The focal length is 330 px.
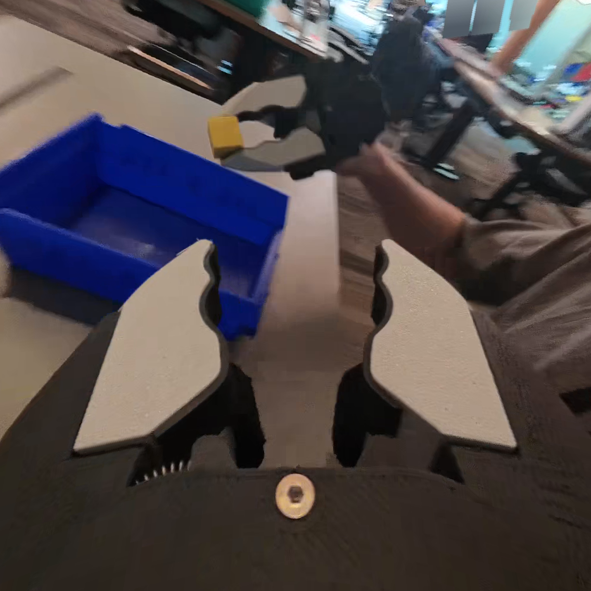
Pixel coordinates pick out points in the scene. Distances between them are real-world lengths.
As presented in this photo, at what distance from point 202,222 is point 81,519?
1.654ft

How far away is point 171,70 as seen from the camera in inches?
58.31

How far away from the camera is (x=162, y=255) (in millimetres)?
457

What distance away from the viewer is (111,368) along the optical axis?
3.00 inches

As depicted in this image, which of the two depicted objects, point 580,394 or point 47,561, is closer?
point 47,561

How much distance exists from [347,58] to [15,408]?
6.096 feet

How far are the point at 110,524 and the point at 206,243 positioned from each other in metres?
0.088

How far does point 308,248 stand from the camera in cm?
58.7

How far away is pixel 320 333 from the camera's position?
483 mm

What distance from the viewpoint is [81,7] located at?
2351 millimetres

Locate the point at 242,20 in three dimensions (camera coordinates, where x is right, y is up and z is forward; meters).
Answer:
(-0.249, 1.302, 1.448)

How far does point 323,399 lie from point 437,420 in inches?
14.72

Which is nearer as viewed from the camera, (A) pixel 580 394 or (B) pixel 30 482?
(B) pixel 30 482

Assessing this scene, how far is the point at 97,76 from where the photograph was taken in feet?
2.129

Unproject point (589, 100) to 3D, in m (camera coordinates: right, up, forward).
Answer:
(3.362, 2.242, 3.569)

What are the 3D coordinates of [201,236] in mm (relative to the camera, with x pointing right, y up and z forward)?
(-143, 95, 503)

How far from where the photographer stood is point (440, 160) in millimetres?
3088

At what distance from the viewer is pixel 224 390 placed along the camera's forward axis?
7.5 cm

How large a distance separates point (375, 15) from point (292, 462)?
19.414 ft
